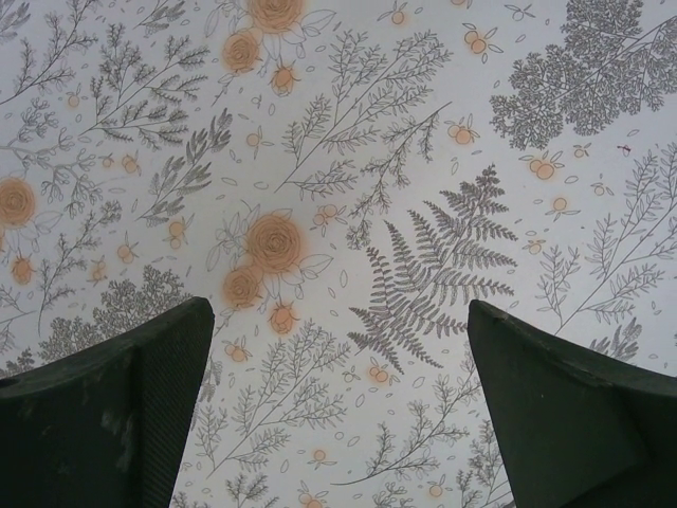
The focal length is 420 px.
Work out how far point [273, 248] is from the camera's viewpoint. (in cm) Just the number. 30.8
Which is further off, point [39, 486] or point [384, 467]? point [384, 467]
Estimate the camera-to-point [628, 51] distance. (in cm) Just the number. 26.8
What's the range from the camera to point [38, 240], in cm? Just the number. 33.4
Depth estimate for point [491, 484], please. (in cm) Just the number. 29.9
